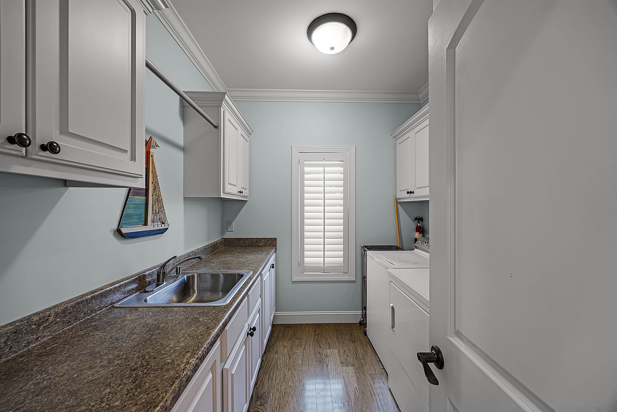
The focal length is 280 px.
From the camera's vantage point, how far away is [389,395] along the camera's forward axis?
1.99 meters

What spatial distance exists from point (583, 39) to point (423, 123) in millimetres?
2216

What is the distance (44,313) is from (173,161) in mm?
1276

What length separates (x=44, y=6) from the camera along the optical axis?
655 millimetres

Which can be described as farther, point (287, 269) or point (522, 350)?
point (287, 269)

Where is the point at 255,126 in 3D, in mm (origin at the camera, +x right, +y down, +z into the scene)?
(-625, -943, 3268)

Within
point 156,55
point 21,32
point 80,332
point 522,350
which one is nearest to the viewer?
point 522,350

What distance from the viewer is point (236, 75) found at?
2.91 m

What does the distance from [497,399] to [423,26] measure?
2411mm

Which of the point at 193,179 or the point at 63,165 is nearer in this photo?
the point at 63,165

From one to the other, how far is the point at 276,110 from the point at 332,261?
191 cm

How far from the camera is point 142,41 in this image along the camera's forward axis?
1025mm

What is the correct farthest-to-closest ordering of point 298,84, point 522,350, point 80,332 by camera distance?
1. point 298,84
2. point 80,332
3. point 522,350

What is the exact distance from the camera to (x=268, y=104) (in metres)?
3.27

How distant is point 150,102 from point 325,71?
1.74 meters

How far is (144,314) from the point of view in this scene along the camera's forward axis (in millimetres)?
1196

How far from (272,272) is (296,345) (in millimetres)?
742

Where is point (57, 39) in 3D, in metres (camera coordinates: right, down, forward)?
(-0.63, -0.42, 0.69)

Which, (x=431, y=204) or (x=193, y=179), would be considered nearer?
(x=431, y=204)

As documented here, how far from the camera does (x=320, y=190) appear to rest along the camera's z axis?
328 cm

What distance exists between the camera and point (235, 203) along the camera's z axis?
3248 mm

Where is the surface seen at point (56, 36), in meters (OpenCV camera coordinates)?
(-0.63, -0.42, 0.69)

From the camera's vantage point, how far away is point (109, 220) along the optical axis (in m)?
1.35
